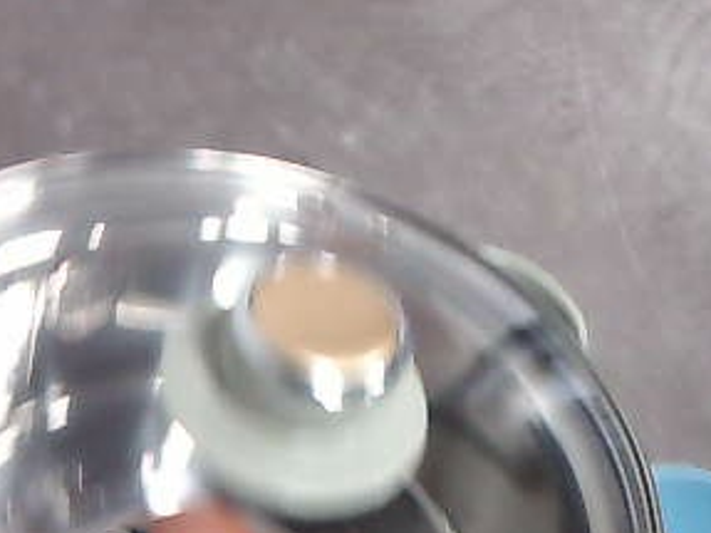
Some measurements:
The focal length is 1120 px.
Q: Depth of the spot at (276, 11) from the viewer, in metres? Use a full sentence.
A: From where the picture was taken, the spot at (276, 11) is about 0.75 metres away.
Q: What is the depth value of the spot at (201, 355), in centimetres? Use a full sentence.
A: Looking through the camera, the spot at (201, 355) is about 30 centimetres away.
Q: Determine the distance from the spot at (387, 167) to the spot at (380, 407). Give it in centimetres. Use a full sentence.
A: The vector from the spot at (387, 167) to the spot at (380, 407) has a length of 38 centimetres.
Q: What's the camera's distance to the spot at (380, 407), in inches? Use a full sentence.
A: From the lens, the spot at (380, 407) is about 11 inches away.
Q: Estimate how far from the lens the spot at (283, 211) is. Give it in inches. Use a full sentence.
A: The distance from the camera to the spot at (283, 211) is 15 inches.
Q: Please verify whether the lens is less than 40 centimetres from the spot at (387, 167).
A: no
